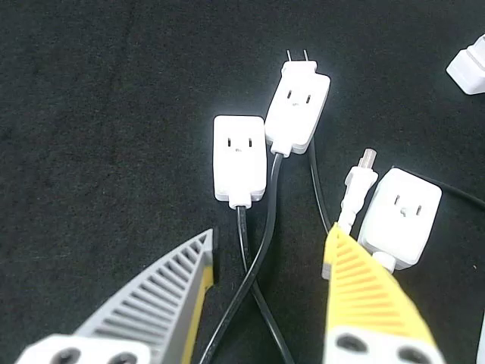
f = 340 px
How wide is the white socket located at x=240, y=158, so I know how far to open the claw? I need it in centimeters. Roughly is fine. Probably around 3 cm.
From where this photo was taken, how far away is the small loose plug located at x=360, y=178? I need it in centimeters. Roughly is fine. Its depth is about 19 cm.
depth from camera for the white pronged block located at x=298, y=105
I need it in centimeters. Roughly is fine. It's roughly 21 cm from the lens.
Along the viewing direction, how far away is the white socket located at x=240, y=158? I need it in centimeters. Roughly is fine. It's roughly 19 cm from the lens.
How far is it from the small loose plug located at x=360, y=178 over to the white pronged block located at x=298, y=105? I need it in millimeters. Looks like 56 mm.
